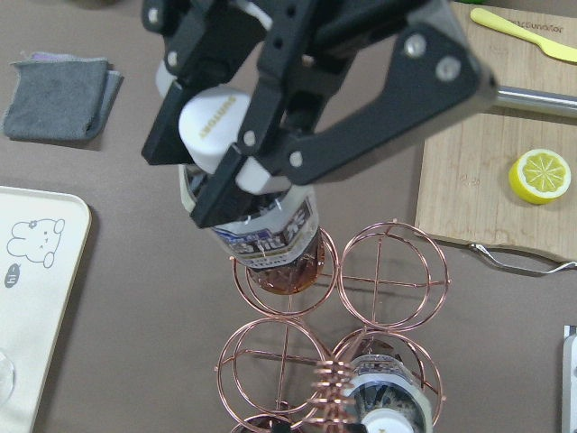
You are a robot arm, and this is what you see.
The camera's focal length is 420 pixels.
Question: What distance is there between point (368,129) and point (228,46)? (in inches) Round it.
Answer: 3 in

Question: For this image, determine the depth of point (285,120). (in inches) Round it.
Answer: Its depth is about 6 in.

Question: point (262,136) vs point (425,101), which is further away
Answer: point (262,136)

